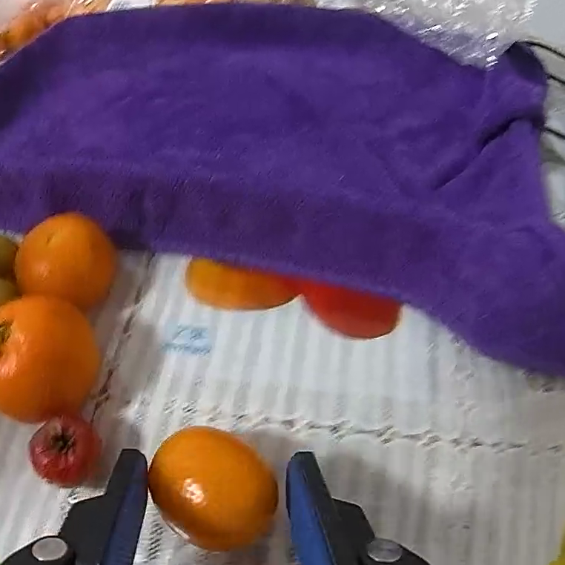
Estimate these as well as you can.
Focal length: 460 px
Operator: Stitching this image onto the left end of a panorama, would the small red fruit at [65, 447] sit nearer the stitch line than the far edge? Format: JSON
Robot: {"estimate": "no"}
Operator: As a diptych made by cutting this image in two, which panel omits the small red fruit at [65, 447], left or right? Format: JSON
Robot: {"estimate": "right"}
